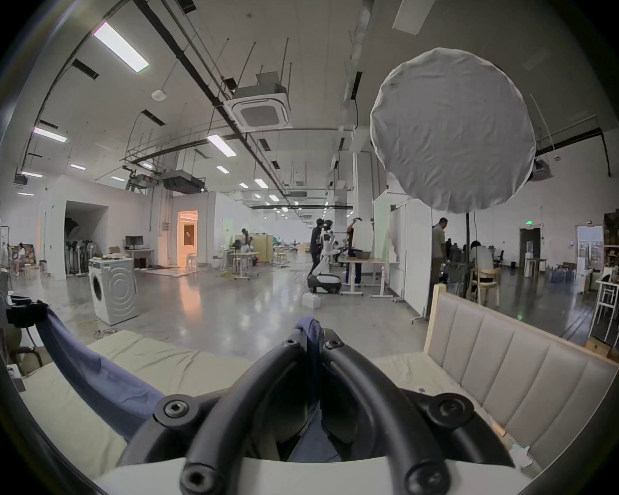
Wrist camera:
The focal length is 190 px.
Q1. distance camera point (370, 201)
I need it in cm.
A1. 554.6

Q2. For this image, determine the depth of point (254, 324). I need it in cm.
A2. 235.8

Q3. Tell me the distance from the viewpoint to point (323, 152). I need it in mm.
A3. 7180

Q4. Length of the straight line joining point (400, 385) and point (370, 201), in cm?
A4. 552.9

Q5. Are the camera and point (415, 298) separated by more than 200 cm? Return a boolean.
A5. True

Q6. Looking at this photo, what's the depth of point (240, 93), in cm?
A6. 228.1

